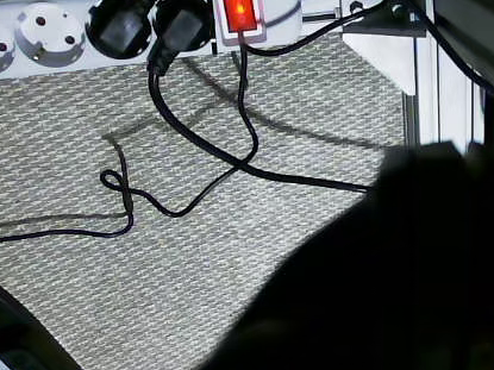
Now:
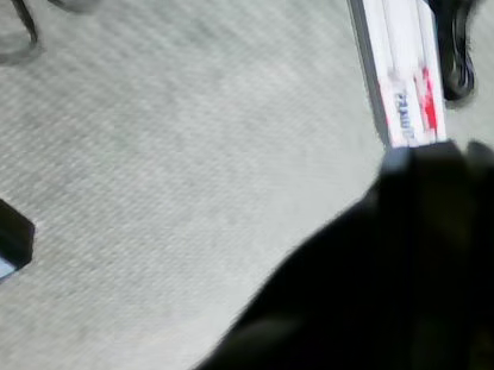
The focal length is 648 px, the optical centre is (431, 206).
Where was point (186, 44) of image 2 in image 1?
[259, 236]
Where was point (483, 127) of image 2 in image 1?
out of view
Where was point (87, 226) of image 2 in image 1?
out of view
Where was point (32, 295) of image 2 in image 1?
out of view
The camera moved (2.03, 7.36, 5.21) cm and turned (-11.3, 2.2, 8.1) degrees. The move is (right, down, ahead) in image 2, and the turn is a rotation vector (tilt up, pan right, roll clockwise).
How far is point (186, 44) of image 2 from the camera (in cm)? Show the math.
Match in image 1: (259, 236)
Lens distortion: small
With the camera's turn undone = (259, 236) rotated by (11.3, -2.2, -8.1) degrees = (228, 134)
Disparity in y = 134 - 44 = 90 px
Pixels from centre = 134 - 206 = -72 px
Depth = (focal length · move down - pixels from centre · move ahead) / disparity = (648 · 7.36 - (-72) · 5.21) / 90 = (4769.28 - (-375.12)) / 90 = 5144.4 / 90 = 57.2 cm
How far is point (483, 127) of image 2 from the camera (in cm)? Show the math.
Match in image 1: out of view, so can't triangulate
Depth ≈ 74.3 cm
